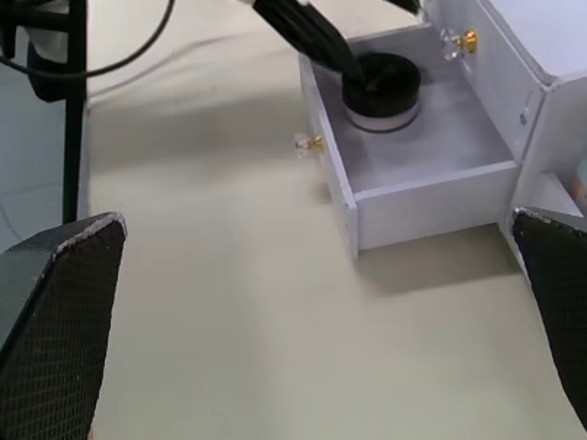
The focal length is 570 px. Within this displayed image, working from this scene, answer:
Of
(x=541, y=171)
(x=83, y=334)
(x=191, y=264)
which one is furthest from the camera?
(x=191, y=264)

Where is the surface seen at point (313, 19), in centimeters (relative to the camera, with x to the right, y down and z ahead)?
(1.3, -12.4, 34.8)

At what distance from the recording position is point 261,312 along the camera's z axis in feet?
1.113

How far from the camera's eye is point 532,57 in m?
0.269

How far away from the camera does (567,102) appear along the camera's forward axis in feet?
0.875

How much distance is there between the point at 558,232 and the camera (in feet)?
0.296

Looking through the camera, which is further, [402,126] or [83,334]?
[402,126]

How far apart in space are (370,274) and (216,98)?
0.199 m

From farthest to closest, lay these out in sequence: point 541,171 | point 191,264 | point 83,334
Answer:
point 191,264 > point 541,171 > point 83,334

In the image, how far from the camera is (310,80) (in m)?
0.377

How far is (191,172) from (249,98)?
0.278 feet

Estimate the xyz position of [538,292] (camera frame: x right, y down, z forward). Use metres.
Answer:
(0.041, 0.012, 0.098)

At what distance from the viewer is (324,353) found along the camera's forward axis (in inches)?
12.69

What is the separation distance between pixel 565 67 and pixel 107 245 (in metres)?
0.240

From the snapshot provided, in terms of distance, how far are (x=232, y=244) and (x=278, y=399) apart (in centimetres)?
10.5

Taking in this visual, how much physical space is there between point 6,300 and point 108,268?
0.026 meters

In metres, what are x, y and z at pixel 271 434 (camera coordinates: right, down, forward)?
(-0.011, 0.108, 0.297)

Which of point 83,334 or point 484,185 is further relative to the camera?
point 484,185

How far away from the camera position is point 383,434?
11.60 inches

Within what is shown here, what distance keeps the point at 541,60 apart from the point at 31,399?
0.265m

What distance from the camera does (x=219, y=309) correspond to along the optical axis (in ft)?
1.123

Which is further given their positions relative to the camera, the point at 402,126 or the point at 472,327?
the point at 402,126

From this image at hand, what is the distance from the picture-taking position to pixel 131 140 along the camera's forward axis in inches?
17.05
